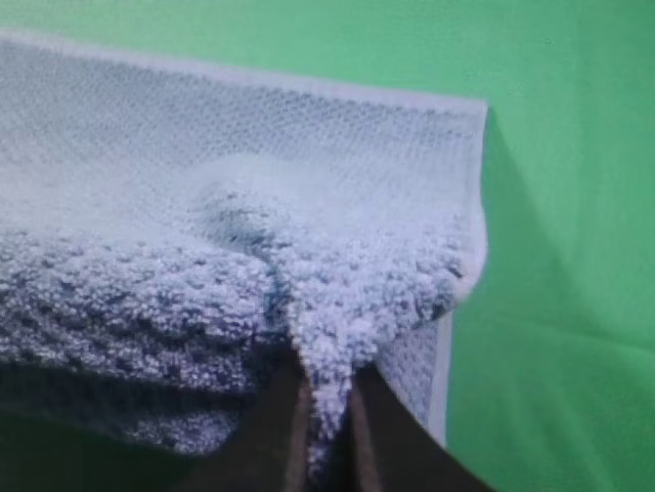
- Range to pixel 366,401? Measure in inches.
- Approximately 3.6 in.
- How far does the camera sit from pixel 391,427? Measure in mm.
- Approximately 82 mm.
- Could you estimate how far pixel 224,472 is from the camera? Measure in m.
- Approximately 0.069 m.
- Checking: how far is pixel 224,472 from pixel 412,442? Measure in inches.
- Approximately 1.1 in.
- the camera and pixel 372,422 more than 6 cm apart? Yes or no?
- Yes.
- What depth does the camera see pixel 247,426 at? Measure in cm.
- Approximately 8.2 cm.
